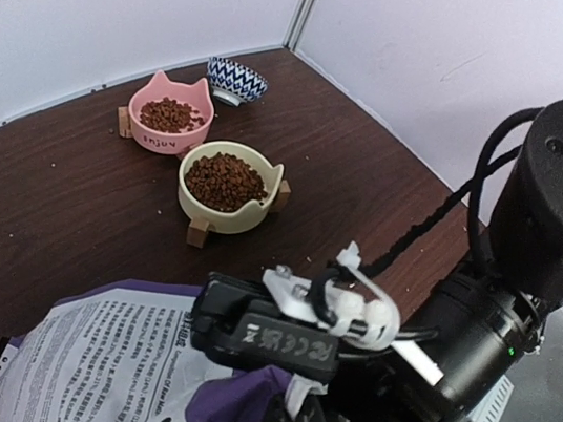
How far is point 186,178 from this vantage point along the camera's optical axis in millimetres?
448

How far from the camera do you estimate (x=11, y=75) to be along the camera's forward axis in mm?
421

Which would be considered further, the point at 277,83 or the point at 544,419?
the point at 277,83

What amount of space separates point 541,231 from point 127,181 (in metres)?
0.469

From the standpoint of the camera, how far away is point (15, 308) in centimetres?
30.5

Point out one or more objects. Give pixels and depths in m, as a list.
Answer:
- cream cat-eared bowl (249, 215): 0.414 m
- dark wooden table (49, 207): 0.391 m
- pet food (224, 181): 0.445 m
- pink cat-eared bowl (154, 142): 0.460 m

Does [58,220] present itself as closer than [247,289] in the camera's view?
No

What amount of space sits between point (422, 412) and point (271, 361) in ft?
0.195

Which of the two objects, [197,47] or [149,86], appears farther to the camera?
[197,47]

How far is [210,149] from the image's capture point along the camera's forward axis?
18.46 inches

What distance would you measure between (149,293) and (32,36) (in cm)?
49.7

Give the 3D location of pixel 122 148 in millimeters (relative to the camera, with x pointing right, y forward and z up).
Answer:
(-235, 484, 94)

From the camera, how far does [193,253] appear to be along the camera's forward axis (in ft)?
1.375

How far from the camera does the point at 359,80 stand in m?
0.792

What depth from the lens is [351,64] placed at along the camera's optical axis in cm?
78.9

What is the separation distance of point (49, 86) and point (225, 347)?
0.606 metres

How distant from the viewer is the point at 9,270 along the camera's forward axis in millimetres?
326

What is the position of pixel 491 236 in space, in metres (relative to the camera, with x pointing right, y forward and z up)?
(0.089, 0.132, -0.010)
